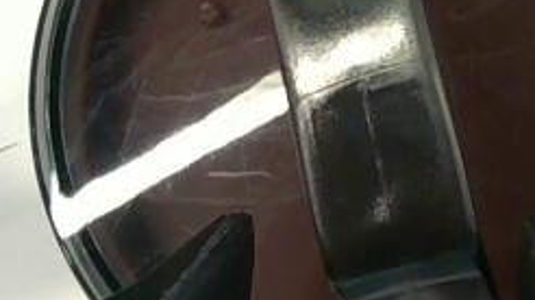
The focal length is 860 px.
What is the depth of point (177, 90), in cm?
16.1
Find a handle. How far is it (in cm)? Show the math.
Location: (370, 116)
Endpoints: (291, 107), (437, 70)
Apparent size = sqrt((437 - 291)^2 + (107 - 70)^2) = 151 px
True size ≈ 2.1 cm
Depth = focal length * true size / apparent size = 860 * 2.1 / 151 = 12.0 cm
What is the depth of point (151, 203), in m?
0.160
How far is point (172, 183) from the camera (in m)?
0.160
